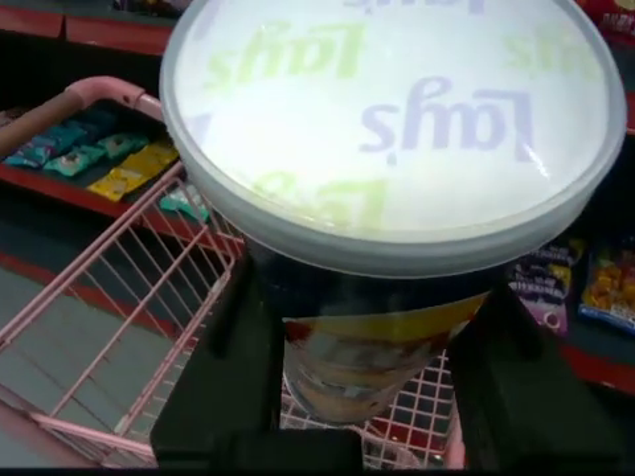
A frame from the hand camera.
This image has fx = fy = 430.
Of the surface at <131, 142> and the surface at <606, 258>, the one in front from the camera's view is the surface at <606, 258>.
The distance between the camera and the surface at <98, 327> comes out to 54.0 in.
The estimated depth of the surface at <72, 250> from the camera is 60.6 in.
